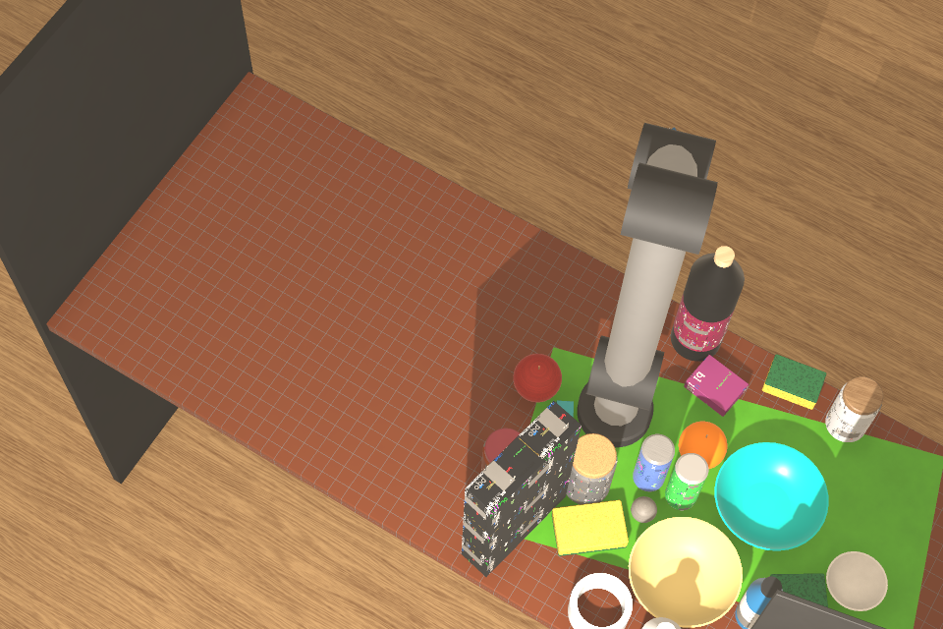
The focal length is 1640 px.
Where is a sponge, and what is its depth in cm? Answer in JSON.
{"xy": [794, 381], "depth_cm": 276.2}
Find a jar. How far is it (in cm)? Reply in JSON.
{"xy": [855, 409], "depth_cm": 263.8}
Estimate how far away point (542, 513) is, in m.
2.645
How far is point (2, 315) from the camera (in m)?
3.694
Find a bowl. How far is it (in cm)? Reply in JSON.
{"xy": [857, 581], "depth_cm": 264.7}
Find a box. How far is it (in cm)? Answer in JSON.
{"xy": [716, 385], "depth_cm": 276.5}
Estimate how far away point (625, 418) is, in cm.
269.4
